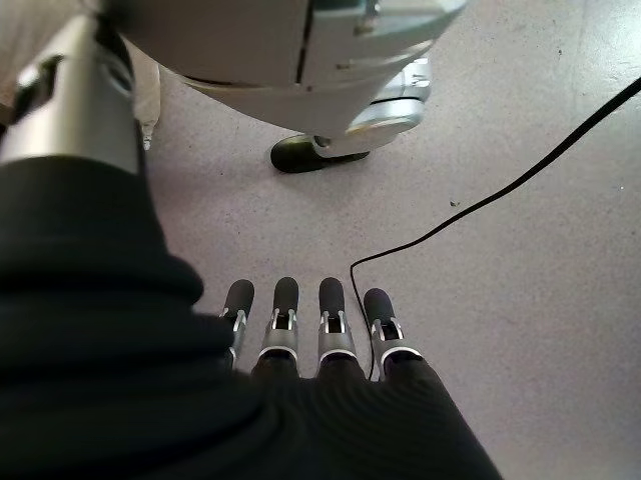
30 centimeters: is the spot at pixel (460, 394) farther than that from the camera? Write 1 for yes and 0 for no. 1
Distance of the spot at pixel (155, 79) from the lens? 55.0 centimeters
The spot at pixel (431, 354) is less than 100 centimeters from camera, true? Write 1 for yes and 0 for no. 1
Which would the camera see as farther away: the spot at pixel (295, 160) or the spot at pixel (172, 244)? The spot at pixel (172, 244)
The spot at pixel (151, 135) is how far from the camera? 64.5 centimeters
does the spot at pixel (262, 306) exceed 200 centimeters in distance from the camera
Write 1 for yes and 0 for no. 0
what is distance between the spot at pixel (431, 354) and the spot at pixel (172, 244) 61.3 centimeters
